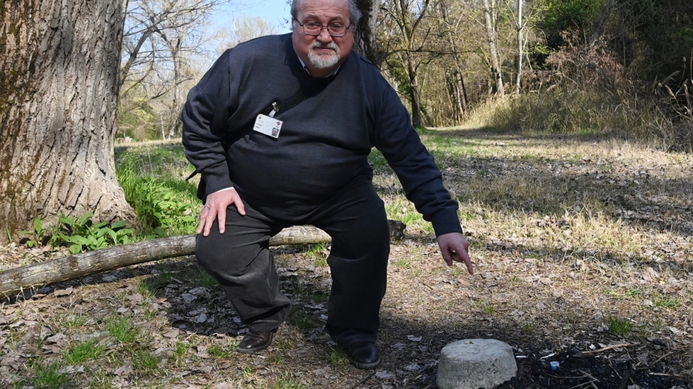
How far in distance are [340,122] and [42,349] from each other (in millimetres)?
2067

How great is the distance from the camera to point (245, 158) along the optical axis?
3212 millimetres

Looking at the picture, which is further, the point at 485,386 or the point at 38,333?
the point at 38,333

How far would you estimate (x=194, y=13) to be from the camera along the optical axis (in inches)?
944

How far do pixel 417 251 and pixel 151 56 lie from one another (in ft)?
80.5

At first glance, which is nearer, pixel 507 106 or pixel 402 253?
pixel 402 253

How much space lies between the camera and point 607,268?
4.85 m

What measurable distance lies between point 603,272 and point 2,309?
4.15m

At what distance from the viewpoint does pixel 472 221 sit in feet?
20.8

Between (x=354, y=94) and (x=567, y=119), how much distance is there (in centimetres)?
1476

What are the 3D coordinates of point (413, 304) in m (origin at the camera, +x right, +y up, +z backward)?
(0.45, -0.74, -4.28)

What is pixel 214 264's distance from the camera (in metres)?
3.24

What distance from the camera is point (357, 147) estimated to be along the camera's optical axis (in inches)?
127

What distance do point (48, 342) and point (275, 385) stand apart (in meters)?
1.38

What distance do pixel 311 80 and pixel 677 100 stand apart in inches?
455

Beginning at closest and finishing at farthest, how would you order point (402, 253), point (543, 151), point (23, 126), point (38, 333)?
point (38, 333) < point (23, 126) < point (402, 253) < point (543, 151)

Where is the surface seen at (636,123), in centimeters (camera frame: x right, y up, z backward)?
(616, 151, -1370)

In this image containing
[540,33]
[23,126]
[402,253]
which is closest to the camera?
[23,126]

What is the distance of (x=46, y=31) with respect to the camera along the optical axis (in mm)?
4525

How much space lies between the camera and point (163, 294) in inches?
170

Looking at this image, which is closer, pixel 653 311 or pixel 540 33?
pixel 653 311

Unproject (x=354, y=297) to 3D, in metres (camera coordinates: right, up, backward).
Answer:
(0.04, -0.54, -3.33)

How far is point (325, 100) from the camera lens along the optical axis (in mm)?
3182
